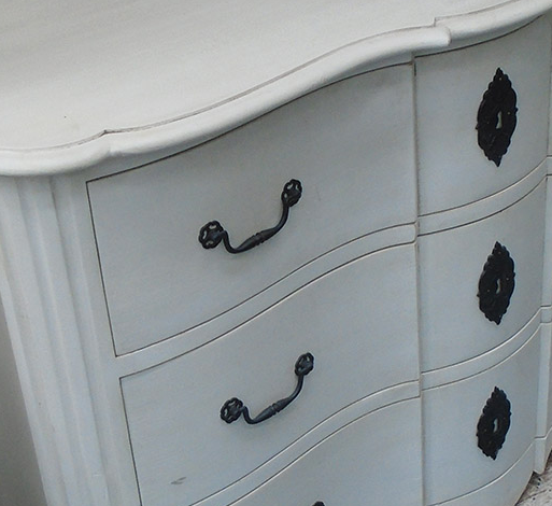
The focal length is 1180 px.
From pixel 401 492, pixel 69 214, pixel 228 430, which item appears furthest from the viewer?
pixel 401 492

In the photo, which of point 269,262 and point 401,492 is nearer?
point 269,262

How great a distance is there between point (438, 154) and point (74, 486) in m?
0.55

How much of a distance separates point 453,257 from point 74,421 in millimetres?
503

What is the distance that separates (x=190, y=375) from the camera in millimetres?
1242

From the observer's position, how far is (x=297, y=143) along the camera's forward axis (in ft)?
4.02

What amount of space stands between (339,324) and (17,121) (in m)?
0.47

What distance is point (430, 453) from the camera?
1.57m

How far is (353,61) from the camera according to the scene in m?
1.17

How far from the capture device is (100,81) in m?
1.16

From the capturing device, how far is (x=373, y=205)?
4.39ft

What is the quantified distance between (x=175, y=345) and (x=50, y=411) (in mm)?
147

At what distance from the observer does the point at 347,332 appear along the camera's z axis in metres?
1.40

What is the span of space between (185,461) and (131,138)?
0.40 meters

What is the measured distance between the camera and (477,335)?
1.50 meters

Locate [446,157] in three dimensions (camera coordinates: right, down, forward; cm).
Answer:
(20, -11, 135)

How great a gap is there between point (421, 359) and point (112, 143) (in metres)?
0.60

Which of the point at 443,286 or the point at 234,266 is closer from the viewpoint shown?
the point at 234,266

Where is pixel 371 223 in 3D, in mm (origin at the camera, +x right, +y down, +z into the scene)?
(110, -34, 1351)

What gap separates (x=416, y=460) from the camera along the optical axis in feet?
5.09

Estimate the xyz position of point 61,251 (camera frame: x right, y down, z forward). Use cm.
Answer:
(-20, 0, 112)

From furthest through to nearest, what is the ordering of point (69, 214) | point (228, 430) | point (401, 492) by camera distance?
point (401, 492) > point (228, 430) > point (69, 214)

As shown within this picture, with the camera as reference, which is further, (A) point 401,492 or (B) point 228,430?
(A) point 401,492
